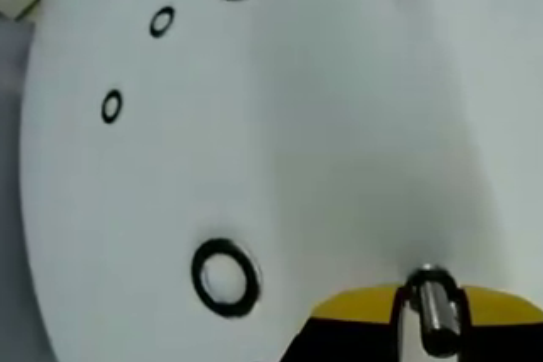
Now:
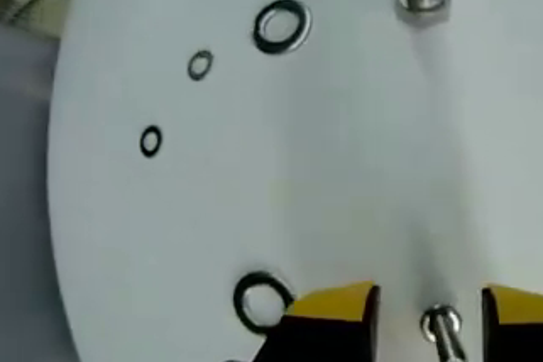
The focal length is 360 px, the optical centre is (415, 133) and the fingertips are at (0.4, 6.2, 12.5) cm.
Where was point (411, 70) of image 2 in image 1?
[384, 0]
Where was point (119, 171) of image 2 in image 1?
[83, 145]
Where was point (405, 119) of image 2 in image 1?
[378, 52]
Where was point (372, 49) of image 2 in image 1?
out of view
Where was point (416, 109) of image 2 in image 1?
[391, 40]
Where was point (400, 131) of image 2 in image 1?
[372, 65]
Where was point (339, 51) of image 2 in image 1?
out of view
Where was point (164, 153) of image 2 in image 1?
[125, 117]
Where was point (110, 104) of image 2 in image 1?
[77, 76]
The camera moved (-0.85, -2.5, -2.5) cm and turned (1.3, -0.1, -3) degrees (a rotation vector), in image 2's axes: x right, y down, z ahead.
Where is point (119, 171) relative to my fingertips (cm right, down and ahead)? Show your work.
In image 1: (83, 145)
Lens distortion: too large to triangulate
Estimated depth ~ 16.5 cm
Right of the camera ~ -18.2 cm
Down from the camera ~ 2.3 cm
Offset = (right, down, depth) - fingertips = (-18.2, 2.3, 16.5) - (0.4, 6.2, 12.5) = (-18.6, -3.9, 4.0) cm
Between the fingers? no
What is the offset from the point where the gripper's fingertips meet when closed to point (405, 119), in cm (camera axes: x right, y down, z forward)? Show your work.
In image 1: (378, 52)
Lens distortion: small
Without the rotation = (378, 52) rotated by (-1.3, 0.1, 3) degrees = (383, 59)
Disparity in y = 59 - 119 = -60 px
Pixels from centre = 59 - 133 = -74 px
Depth = (focal length * move down - pixels from centre * move ahead) / disparity = (360 * (-2.5) - (-74) * (-2.5)) / (-60) = (-900 - 185) / (-60) = -1085 / (-60) = 18.1 cm
Right of the camera = (x - centre x) * depth / focal length = (405 - 415) * 18.1 / 360 = -0.5 cm
Down from the camera = (y - centre y) * depth / focal length = (119 - 133) * 18.1 / 360 = -0.7 cm
Offset = (right, down, depth) - fingertips = (-0.5, -0.7, 18.1) - (0.4, 6.2, 12.5) = (-0.9, -6.9, 5.6) cm
Between the fingers? no
